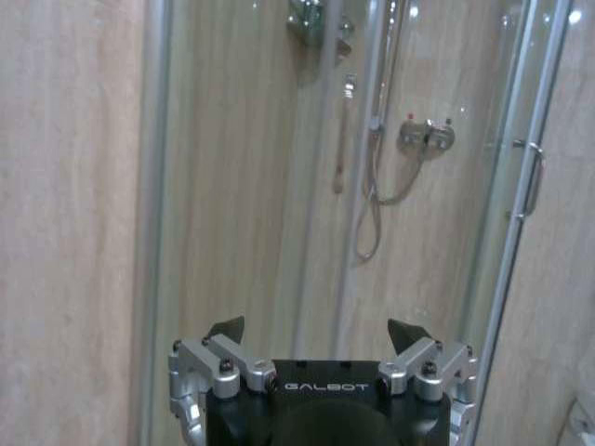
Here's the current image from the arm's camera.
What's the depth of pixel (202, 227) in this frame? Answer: about 865 mm
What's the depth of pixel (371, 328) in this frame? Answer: about 1394 mm
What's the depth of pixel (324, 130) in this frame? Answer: about 1381 mm
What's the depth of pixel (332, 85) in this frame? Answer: about 1352 mm
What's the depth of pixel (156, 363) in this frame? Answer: about 739 mm
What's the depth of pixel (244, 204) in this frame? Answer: about 1109 mm
